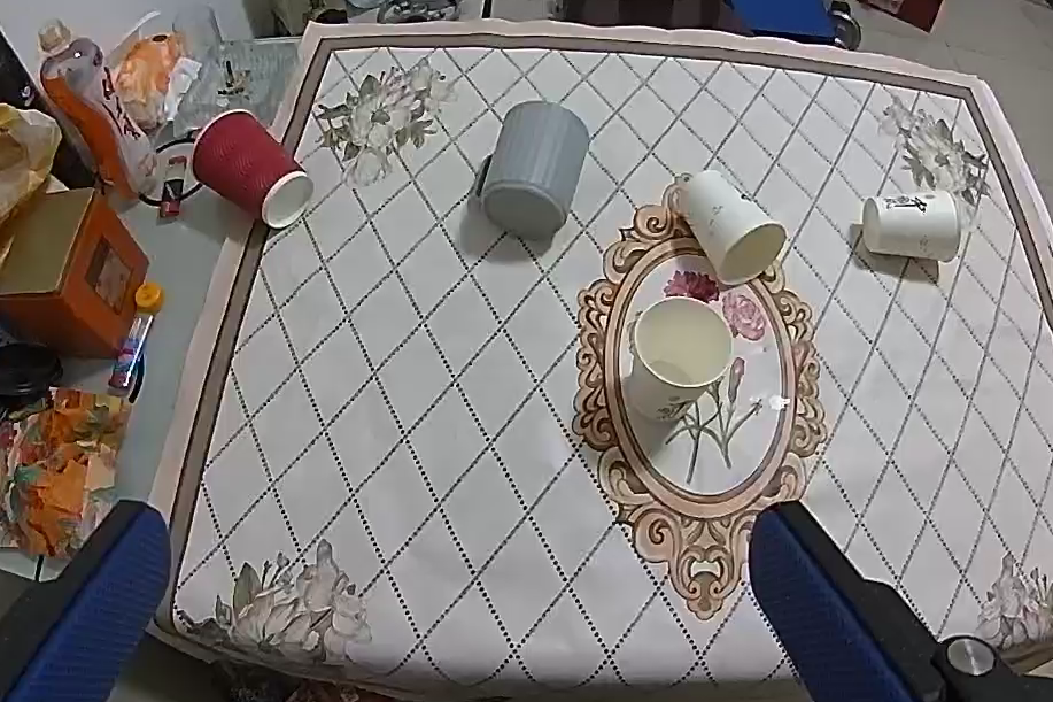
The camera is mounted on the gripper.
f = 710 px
Input: If you number the objects in this photo along a horizontal line so that the grey cup at (535,167) gets a smaller number than the white cup at (734,224), do you start counting from the right or left?
Options: right | left
Output: left
Input: To correct an aim that landed on the white cup at (734,224) when the grey cup at (535,167) was the target, which way in the image should it move, left or right?
Options: right | left
Output: left
